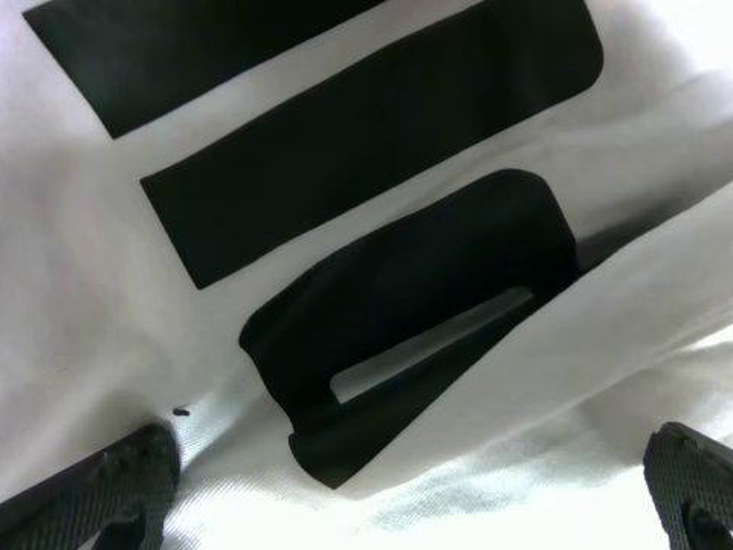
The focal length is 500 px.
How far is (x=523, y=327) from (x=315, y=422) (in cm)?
4.5

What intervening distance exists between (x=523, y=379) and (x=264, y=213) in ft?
0.19

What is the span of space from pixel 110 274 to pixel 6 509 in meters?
0.04

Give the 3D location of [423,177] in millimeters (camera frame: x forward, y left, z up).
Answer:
(90, -11, 18)

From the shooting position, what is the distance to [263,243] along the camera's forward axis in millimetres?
93

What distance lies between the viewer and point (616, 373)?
9.6cm

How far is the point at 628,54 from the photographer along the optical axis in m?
0.09

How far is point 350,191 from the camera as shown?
91 mm

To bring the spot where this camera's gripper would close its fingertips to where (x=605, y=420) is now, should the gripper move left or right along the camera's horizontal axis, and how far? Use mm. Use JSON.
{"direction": "right", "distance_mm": 42}

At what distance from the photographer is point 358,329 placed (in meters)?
0.10

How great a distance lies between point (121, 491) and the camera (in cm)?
8.2

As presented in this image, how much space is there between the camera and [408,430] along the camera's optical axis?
9.6 centimetres

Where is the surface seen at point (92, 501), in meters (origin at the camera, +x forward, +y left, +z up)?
(0.075, 0.039, -0.033)

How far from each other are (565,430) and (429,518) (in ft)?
0.11

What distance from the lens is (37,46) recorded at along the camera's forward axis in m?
0.08

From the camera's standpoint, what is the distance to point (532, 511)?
10.4 centimetres

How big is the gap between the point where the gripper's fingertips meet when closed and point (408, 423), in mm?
5

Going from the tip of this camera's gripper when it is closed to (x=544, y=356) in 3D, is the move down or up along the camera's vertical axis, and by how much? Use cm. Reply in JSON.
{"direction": "up", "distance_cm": 1.8}

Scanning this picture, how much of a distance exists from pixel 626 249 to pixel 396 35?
0.06m

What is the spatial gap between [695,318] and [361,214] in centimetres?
7.0

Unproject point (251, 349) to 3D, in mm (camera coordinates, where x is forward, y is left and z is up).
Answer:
(96, 21, -14)

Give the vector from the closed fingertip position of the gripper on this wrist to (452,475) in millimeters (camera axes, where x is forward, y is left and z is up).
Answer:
(6, -10, -8)
